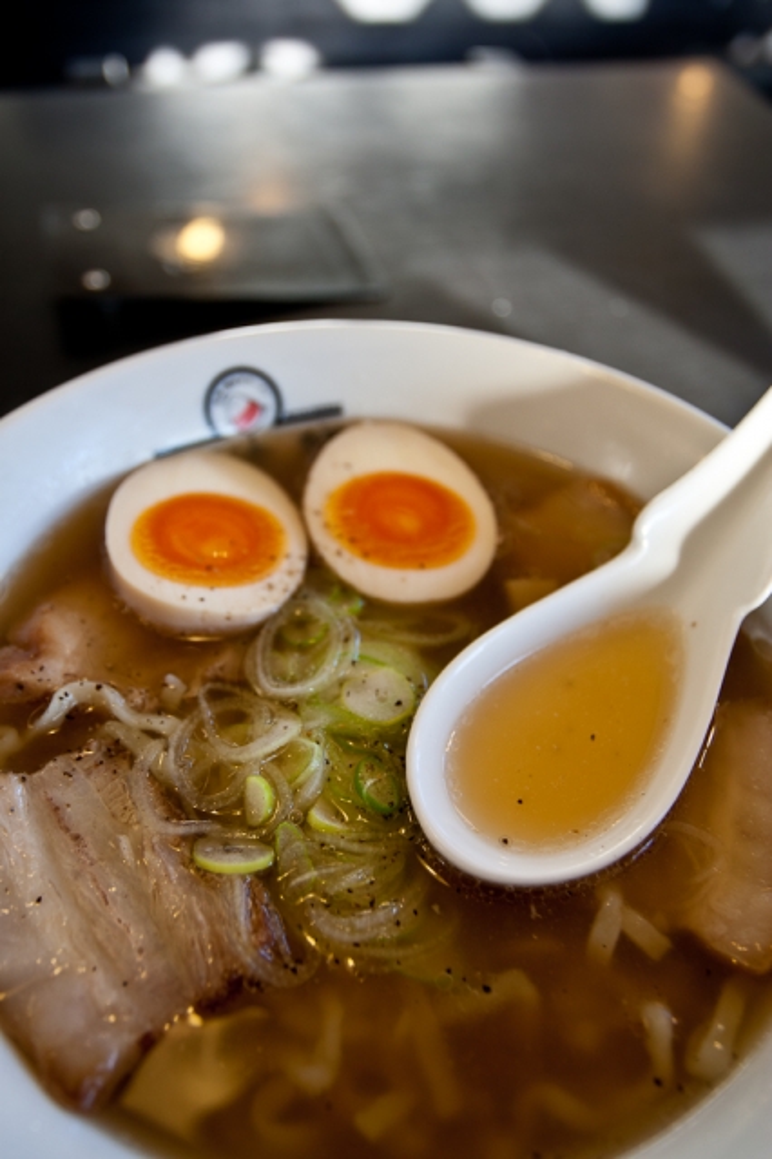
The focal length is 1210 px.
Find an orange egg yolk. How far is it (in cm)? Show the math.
Pixel: (207, 540)
Opposite edges: (131, 535), (285, 544)
Span in the image = √((285 − 131)² + (544 − 535)²) = 154 px
Physical span ≈ 3.6 cm
Depth = focal length × physical span ÷ span in the image = 1210 × 3.6 ÷ 154 = 28.3 cm
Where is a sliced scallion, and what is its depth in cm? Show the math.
Pixel: (231, 855)
Opposite edges: (193, 853), (272, 859)
Span in the image = √((272 − 193)² + (859 − 853)²) = 79 px
Physical span ≈ 1.5 cm
Depth = focal length × physical span ÷ span in the image = 1210 × 1.5 ÷ 79 = 23.0 cm
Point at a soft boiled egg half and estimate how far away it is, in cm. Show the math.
Pixel: (203, 544)
Opposite edges: (107, 526), (305, 564)
Span in the image = √((305 − 107)² + (564 − 526)²) = 202 px
Physical span ≈ 4.6 cm
Depth = focal length × physical span ÷ span in the image = 1210 × 4.6 ÷ 202 = 27.6 cm
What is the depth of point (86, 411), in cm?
27.9
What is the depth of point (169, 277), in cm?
36.0
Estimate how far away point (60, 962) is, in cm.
21.1
